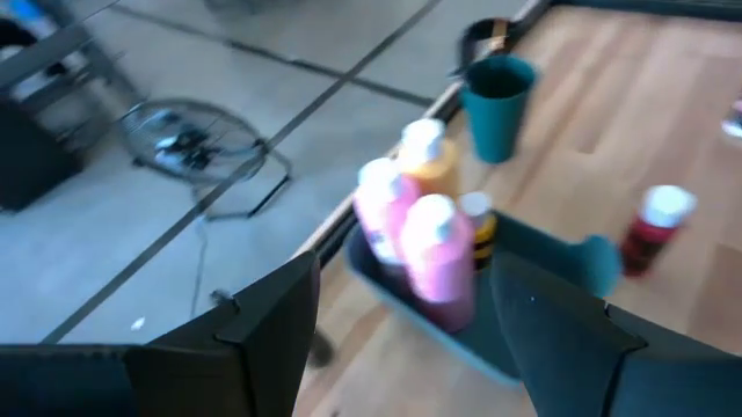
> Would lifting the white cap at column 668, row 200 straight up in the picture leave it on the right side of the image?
yes
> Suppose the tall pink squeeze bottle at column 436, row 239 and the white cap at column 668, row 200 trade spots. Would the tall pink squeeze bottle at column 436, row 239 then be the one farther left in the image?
no
